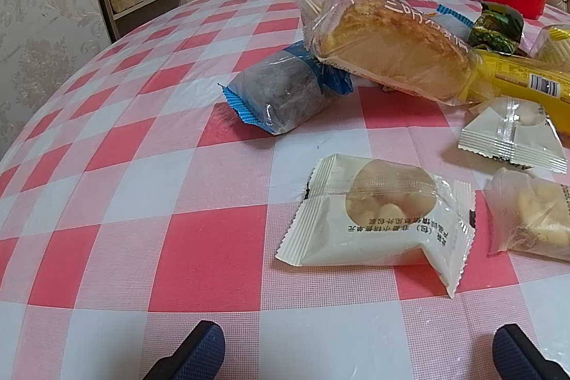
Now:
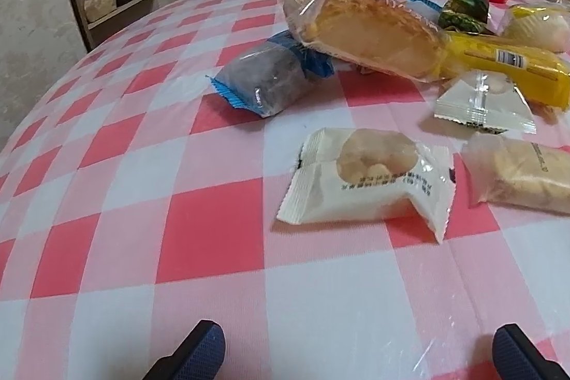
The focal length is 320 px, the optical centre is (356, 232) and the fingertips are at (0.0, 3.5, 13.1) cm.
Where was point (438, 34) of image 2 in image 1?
[468, 55]
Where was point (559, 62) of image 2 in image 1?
out of view
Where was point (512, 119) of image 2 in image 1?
[542, 155]
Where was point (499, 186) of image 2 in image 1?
[522, 235]
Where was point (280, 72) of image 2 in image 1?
[294, 86]
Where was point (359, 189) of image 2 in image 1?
[368, 232]
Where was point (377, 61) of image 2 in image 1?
[399, 81]
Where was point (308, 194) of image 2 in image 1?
[312, 232]
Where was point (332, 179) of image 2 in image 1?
[340, 217]
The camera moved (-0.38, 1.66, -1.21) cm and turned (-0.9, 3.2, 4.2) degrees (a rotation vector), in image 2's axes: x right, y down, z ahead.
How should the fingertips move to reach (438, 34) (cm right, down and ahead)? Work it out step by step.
Same point in image 1: (468, 55)
Lens distortion: too large to triangulate
Depth by eye: about 17.7 cm
Right of the camera: about 5.4 cm
Down from the camera: about -13.1 cm
From the fingertips = (right, down, depth) - fingertips = (5.4, -13.1, 17.7) - (0.0, 3.5, 13.1) = (5.4, -16.6, 4.6) cm
If I closed now, would that point be between the fingertips? no
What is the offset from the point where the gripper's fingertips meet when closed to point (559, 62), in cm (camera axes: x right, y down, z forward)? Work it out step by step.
Same point in image 1: out of view, so can't triangulate
Depth by eye: about 18.1 cm
Right of the camera: about 15.5 cm
Down from the camera: about -13.0 cm
From the fingertips = (right, down, depth) - fingertips = (15.5, -13.0, 18.1) - (0.0, 3.5, 13.1) = (15.5, -16.5, 5.0) cm
If I closed now, would that point be between the fingertips? no
